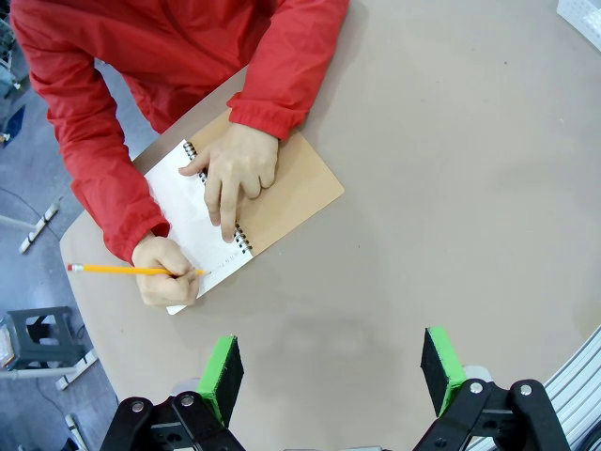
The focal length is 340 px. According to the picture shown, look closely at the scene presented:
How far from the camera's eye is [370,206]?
1.282 ft

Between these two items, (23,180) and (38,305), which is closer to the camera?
(38,305)

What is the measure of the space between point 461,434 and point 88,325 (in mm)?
565

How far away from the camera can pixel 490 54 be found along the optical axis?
386 millimetres

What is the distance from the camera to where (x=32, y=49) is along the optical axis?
31.1 cm

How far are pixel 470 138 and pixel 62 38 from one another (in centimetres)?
54.3

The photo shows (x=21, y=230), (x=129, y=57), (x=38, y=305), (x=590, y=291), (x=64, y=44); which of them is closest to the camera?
(x=590, y=291)

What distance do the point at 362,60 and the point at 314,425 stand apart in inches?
18.85

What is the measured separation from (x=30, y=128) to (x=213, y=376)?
305.2cm

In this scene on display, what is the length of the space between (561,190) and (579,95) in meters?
0.17

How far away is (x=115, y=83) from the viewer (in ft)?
5.96

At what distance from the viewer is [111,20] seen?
33.2 cm

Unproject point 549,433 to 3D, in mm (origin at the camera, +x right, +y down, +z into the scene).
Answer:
(67, 54, 61)

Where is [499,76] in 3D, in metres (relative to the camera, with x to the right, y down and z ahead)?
(0.273, -0.211, 0.378)

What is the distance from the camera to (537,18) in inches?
14.75

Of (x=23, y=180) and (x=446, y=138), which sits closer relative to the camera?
(x=446, y=138)

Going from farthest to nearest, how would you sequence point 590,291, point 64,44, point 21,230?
point 21,230 > point 64,44 > point 590,291

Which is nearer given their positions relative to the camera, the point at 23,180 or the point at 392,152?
the point at 392,152

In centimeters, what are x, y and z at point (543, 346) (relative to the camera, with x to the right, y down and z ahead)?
(28.1, 13.4, 30.7)

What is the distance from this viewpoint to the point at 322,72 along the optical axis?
1.353ft

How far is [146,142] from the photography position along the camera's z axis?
1.64 meters

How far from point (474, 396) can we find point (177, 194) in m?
0.45

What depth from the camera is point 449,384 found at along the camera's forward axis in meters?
0.10
